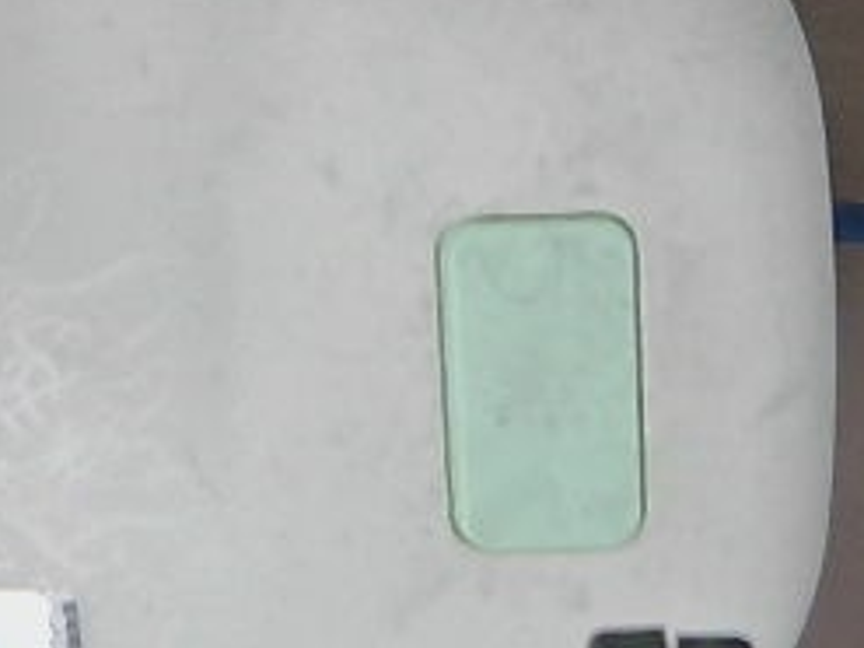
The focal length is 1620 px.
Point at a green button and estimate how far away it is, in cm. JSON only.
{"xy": [533, 288], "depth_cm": 20.7}
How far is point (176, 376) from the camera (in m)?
0.21
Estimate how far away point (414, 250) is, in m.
0.21
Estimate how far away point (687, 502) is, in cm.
21.3
